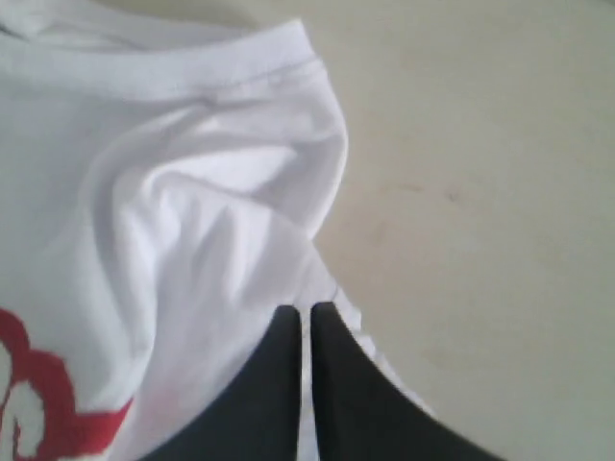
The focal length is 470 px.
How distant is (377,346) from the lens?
185 mm

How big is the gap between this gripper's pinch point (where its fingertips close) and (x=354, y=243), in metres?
0.072

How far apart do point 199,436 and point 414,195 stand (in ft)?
0.462

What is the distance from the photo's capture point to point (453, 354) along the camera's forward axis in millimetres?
186

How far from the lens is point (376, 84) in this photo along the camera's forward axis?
190 millimetres

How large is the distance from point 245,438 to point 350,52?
15.9 cm

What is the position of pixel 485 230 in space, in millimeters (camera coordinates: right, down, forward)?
(71, 8, 188)

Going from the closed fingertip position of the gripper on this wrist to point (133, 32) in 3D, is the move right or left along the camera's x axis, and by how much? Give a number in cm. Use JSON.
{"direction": "left", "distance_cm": 6.8}

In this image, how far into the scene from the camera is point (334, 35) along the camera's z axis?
19.0 cm

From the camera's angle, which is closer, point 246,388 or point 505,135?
point 246,388

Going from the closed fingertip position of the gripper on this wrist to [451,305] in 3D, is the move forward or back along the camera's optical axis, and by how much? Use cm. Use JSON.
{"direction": "forward", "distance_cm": 6.7}

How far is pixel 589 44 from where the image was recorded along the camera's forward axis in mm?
194

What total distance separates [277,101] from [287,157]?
0.072 ft

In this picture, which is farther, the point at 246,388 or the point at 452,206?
the point at 452,206

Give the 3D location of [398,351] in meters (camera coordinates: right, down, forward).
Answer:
(0.036, 0.055, 0.186)

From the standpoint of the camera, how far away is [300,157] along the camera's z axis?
0.184m

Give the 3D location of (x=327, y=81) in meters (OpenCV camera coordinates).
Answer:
(0.008, -0.051, 0.188)

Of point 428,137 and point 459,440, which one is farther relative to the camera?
point 428,137

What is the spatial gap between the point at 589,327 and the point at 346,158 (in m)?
0.117

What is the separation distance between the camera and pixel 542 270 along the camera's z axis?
0.620 feet

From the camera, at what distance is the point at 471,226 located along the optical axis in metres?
0.188

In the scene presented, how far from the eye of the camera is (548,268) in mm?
189

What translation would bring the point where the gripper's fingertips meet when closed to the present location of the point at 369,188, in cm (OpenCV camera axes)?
(2.4, -4.2, 6.7)

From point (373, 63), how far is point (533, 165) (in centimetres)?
7.6

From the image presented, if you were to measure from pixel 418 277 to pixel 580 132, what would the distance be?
0.088m
